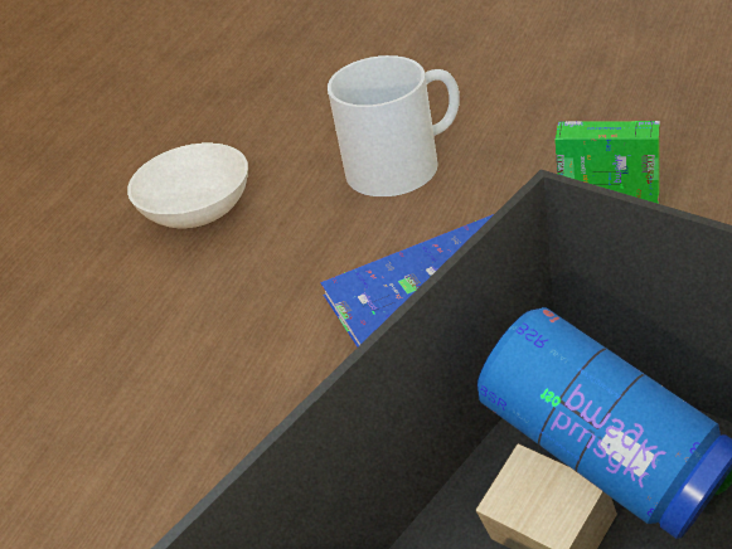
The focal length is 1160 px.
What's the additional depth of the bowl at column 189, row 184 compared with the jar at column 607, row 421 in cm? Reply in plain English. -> The range offset of the bowl at column 189, row 184 beyond the jar at column 607, row 421 is 47.3 cm.
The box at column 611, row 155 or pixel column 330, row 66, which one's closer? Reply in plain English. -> Of pixel column 330, row 66 and the box at column 611, row 155, the shallower in depth is the box at column 611, row 155.
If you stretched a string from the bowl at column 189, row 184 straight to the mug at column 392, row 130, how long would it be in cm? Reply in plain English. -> The 3D distance between the bowl at column 189, row 184 and the mug at column 392, row 130 comes to 22.5 cm.
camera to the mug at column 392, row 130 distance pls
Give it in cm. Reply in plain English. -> From the lens, the mug at column 392, row 130 is about 104.2 cm away.
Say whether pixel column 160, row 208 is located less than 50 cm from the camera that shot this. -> No.
